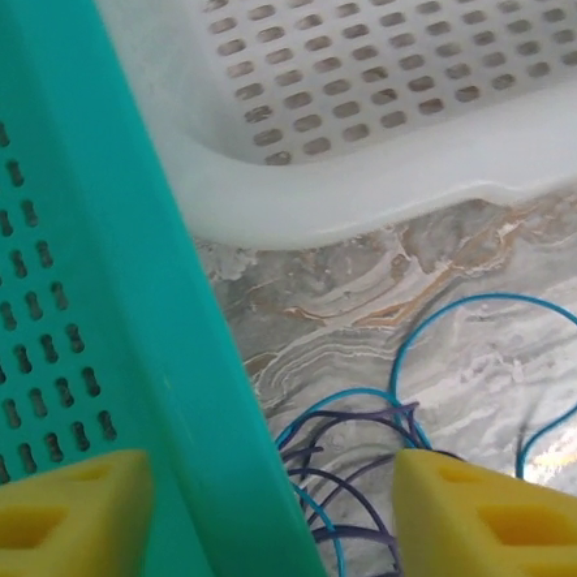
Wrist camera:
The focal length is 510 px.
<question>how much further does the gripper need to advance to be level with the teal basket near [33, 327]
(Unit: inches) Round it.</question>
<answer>3</answer>
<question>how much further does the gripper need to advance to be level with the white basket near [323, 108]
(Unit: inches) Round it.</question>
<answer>5</answer>
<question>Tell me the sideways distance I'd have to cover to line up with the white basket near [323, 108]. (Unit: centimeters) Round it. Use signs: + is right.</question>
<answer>+2</answer>
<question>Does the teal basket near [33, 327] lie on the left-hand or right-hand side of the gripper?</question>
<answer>left</answer>
